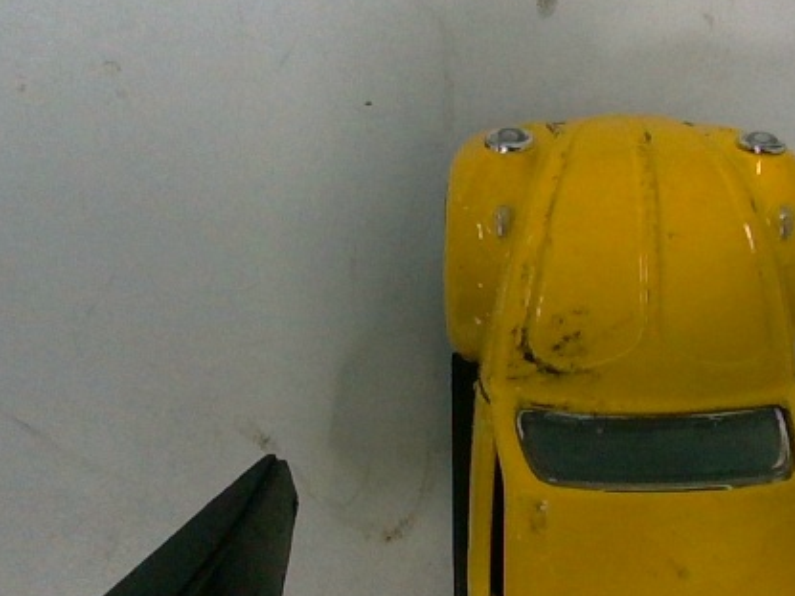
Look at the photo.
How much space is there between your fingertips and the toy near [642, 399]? The gap is 2.1 cm.
